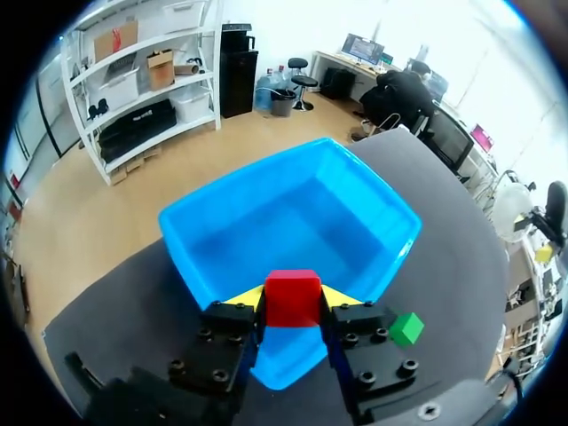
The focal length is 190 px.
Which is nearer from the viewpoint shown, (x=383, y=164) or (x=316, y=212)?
(x=316, y=212)

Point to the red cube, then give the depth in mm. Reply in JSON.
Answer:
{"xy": [294, 295], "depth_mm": 98}

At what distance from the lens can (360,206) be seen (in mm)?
242

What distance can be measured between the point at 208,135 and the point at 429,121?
1865 millimetres

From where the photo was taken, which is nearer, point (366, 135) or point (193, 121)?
point (193, 121)

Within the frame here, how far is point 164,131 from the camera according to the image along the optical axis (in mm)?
1125

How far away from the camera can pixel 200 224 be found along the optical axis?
169 mm

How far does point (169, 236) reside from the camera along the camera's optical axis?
12.3 centimetres

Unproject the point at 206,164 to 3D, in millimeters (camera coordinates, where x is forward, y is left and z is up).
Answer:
(1205, 618, 378)

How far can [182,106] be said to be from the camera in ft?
3.490

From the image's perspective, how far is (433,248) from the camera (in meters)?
0.259

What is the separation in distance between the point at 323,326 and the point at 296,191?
195 millimetres

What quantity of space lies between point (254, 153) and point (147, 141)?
897mm

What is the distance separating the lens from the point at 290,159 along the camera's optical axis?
0.665 ft

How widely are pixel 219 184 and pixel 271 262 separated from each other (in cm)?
9.9

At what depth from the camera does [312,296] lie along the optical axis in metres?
0.098

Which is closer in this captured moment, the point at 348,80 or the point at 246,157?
the point at 246,157

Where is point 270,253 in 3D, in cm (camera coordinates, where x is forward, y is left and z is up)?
(20.4, 2.5, -4.0)
